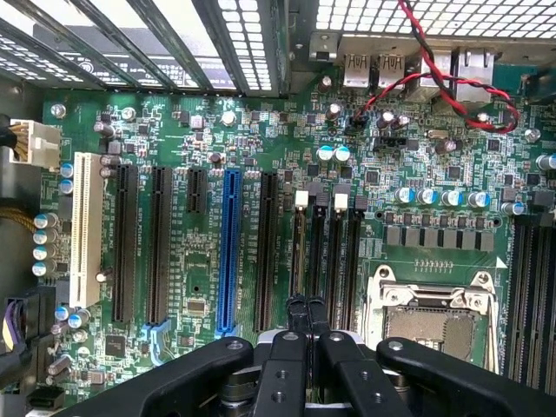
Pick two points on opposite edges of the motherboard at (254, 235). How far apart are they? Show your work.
True size ~ 27.6 cm
Opposite edges: (56, 240), (538, 228)
Size in pixels = sqrt((538 - 56)**2 + (240 - 228)**2) = 482 px
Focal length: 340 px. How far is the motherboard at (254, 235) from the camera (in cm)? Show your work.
Distance = focal length * true size / size in pixels = 340 * 27.6 / 482 = 19.5 cm
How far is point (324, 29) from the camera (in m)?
0.155
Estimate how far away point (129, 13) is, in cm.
11.4
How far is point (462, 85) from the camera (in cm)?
16.1
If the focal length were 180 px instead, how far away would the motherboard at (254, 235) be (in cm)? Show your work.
Distance = focal length * true size / size in pixels = 180 * 27.6 / 482 = 10.3 cm
